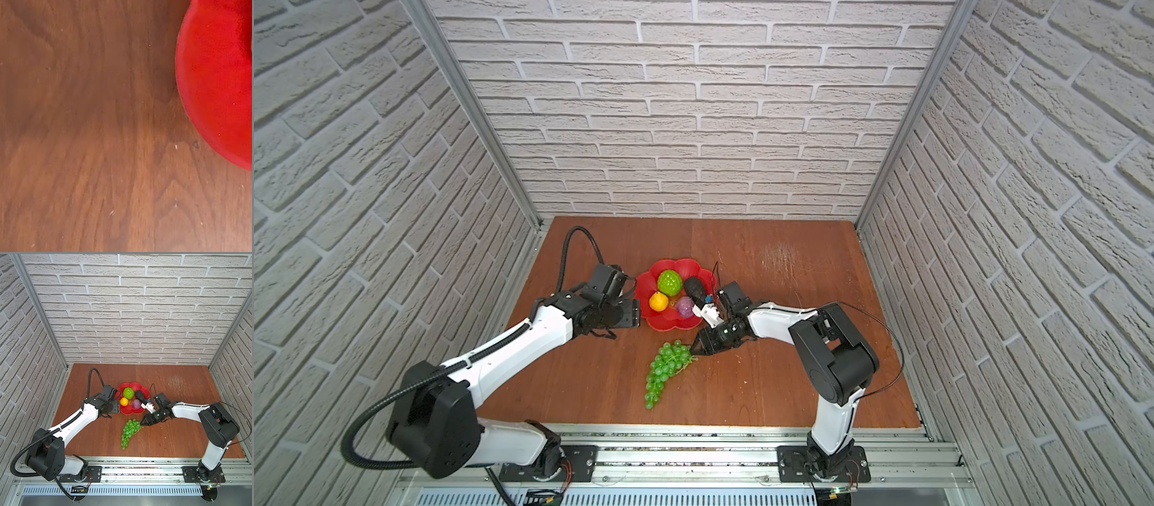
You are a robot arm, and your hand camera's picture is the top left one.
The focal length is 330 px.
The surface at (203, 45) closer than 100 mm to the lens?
no
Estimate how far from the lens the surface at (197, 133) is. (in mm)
195 mm
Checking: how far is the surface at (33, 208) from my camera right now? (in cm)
21.0 cm
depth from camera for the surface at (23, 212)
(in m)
0.210 m
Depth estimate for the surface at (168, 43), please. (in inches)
7.7 in
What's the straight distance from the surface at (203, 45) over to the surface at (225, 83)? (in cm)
2.2 cm
